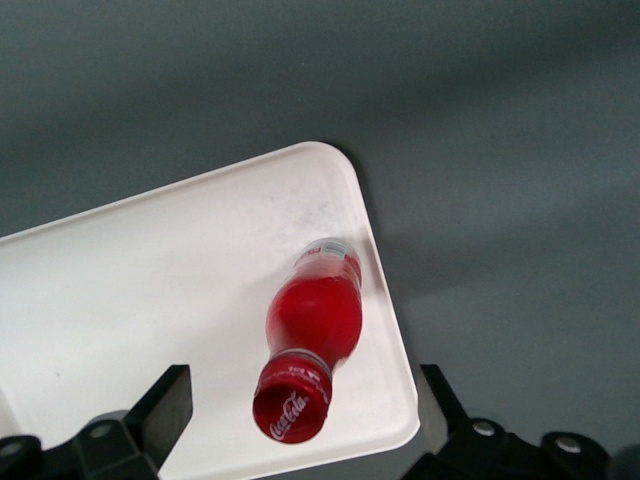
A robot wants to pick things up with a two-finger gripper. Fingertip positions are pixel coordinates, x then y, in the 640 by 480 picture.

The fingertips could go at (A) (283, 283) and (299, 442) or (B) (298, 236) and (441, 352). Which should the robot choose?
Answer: A

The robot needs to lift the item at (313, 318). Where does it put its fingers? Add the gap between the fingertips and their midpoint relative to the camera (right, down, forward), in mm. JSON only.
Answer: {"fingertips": [[243, 294], [376, 411]], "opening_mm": 76, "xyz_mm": [-5, 48, 162]}

